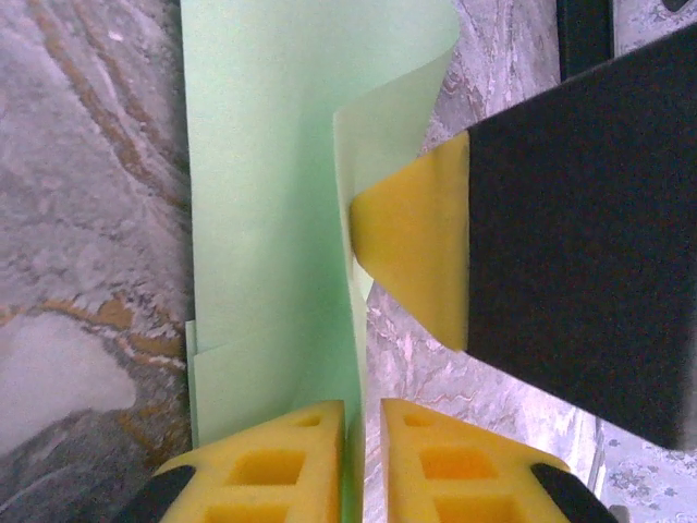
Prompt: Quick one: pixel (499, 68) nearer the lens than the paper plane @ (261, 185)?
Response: Nope.

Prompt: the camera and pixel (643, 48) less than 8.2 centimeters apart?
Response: Yep.

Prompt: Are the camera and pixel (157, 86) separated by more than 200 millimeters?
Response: Nope.

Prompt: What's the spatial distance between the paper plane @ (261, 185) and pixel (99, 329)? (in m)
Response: 0.040 meters.

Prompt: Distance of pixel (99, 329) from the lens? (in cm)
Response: 6.5 centimeters.

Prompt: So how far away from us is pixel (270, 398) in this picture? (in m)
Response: 0.090 meters.

